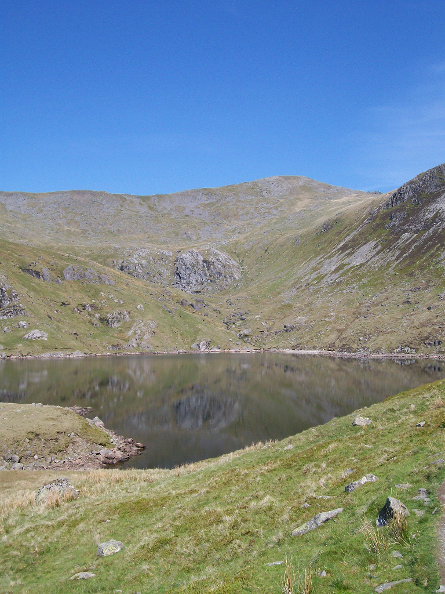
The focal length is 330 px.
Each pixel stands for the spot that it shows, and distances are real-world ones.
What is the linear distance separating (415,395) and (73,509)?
111ft

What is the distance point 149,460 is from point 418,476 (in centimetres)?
4143

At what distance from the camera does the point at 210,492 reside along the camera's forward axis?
74.3 feet

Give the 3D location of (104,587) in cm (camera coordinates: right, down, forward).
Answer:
(-479, 1181, 1348)

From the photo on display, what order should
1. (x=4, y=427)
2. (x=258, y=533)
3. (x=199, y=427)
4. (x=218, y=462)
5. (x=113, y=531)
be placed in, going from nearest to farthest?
(x=258, y=533), (x=113, y=531), (x=218, y=462), (x=4, y=427), (x=199, y=427)

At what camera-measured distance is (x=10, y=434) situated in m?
46.9

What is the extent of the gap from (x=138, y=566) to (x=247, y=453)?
23.4 metres

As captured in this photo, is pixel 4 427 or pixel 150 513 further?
pixel 4 427

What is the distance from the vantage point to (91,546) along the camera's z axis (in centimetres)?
1756

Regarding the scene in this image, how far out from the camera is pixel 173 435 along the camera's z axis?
2323 inches

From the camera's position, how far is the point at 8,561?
17234 millimetres

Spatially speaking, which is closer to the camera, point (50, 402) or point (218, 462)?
point (218, 462)

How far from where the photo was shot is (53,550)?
711 inches

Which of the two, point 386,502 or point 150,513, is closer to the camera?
point 386,502

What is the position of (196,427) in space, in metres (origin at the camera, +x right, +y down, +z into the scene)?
(-4.98, 25.13, 64.06)

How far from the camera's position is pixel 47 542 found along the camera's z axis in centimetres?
1883

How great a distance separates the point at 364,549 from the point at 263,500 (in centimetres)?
932

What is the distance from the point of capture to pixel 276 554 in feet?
39.9

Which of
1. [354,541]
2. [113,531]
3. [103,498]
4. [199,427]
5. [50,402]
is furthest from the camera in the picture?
[50,402]

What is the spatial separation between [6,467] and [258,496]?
121ft

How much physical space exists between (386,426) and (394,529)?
17085mm

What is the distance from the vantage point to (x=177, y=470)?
35.4m

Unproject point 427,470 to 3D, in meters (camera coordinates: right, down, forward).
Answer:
(8.56, 7.20, 13.81)
